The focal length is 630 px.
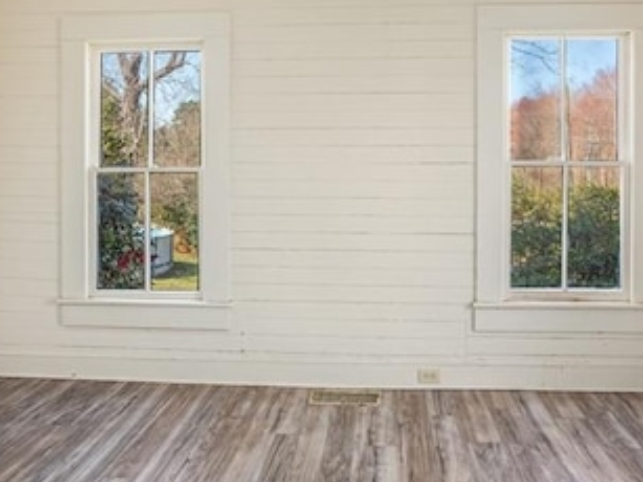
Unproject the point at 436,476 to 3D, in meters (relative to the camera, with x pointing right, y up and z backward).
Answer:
(0.51, -1.03, -2.91)

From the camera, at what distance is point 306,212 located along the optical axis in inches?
155

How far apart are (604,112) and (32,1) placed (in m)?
3.67

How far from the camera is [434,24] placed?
3745mm

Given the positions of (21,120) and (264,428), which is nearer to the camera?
(264,428)

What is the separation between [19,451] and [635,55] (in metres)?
3.96

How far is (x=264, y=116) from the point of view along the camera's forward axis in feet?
12.8

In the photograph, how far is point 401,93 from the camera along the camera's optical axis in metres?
3.81

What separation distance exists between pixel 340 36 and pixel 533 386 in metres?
2.44

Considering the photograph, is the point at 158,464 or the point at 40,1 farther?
the point at 40,1

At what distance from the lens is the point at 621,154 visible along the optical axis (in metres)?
3.80

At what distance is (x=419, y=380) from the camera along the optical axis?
13.0ft

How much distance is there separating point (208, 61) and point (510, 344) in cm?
255

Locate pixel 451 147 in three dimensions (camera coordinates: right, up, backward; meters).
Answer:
(0.80, 0.58, -3.82)

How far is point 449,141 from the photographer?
381 cm

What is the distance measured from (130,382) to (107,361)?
0.68ft

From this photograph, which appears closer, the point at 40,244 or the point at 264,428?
the point at 264,428

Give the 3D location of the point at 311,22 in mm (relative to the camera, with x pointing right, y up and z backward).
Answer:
(-64, 1366, -3814)

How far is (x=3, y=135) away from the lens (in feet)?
13.4

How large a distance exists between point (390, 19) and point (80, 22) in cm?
196

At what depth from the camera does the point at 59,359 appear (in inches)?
165
